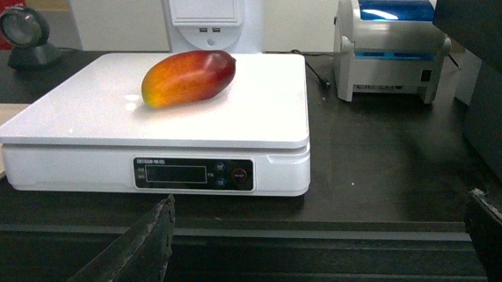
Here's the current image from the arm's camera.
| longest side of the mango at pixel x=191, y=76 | 113 millimetres |
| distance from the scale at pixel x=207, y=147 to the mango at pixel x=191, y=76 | 95 millimetres |
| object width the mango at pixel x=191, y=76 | 59 millimetres |
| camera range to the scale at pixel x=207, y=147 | 375 millimetres |
